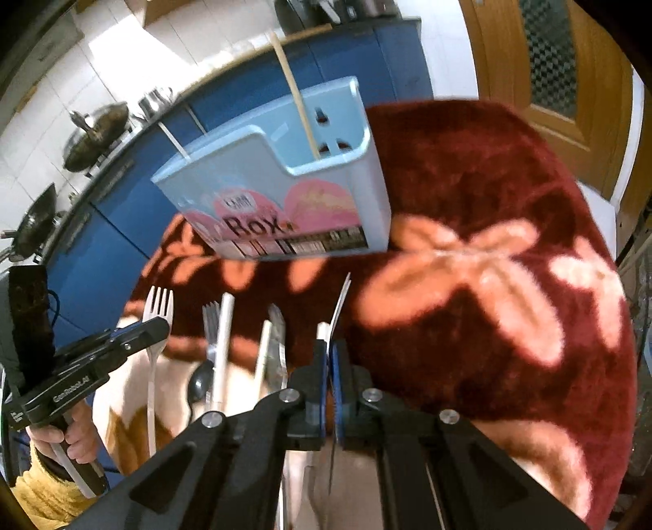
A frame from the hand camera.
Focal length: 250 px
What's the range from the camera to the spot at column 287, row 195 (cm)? Somewhere near 15.6 centimeters.
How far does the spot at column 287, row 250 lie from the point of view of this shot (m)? I'd say 0.207 meters.
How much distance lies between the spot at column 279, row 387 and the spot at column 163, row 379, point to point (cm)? Around 13.9 centimeters.
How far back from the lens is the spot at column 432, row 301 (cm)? The camera is 14.4 centimeters from the spot at column 432, row 301.
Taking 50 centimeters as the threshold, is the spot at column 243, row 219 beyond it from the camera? No
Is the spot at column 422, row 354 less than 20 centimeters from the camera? Yes
